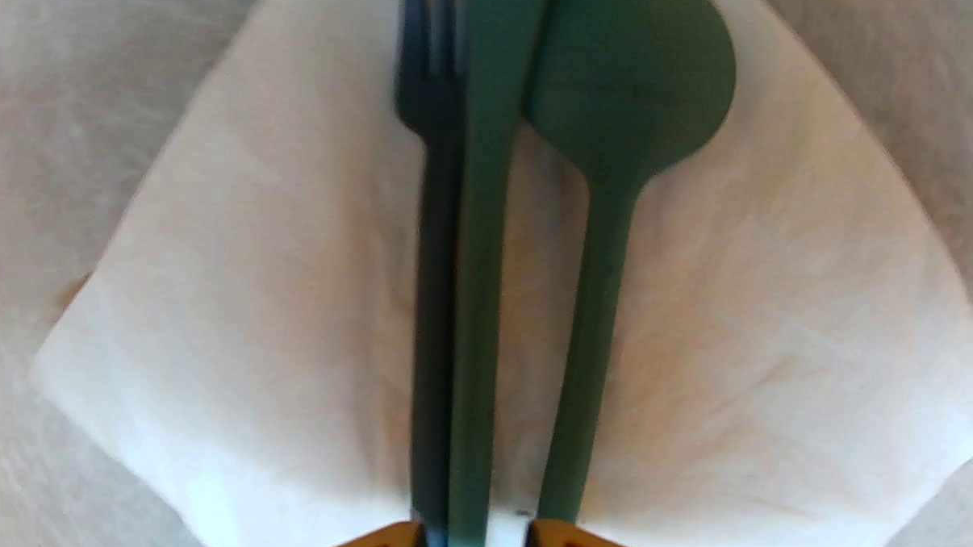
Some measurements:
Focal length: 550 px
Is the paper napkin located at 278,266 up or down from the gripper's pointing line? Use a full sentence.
To aim directly at the paper napkin located at 278,266, the end effector must shift, in its own frame, up.
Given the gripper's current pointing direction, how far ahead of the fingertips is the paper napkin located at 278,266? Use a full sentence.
In the gripper's forward direction, the gap from the tips to the paper napkin located at 278,266 measures 41mm.
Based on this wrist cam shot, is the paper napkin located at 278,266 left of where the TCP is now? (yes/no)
yes
